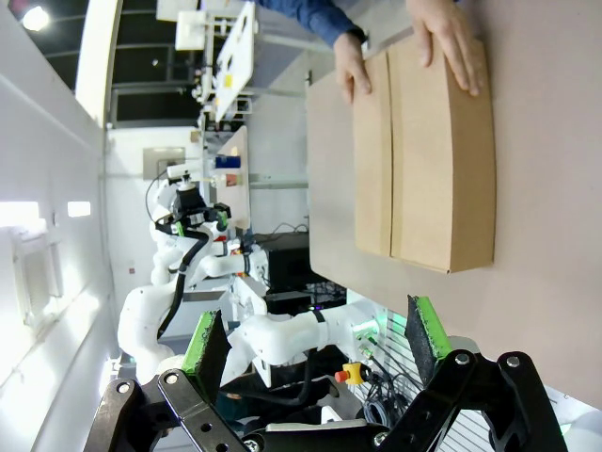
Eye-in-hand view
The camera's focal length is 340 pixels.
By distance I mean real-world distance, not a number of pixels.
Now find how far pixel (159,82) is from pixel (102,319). It's about 4.00 metres.
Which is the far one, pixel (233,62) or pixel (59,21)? Pixel (59,21), I'd say.
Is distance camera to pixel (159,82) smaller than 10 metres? Yes.
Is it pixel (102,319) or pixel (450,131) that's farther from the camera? My answer is pixel (102,319).
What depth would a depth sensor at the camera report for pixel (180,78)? Its depth is about 5.34 metres.
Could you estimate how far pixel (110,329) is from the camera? Its depth is about 4.78 metres.
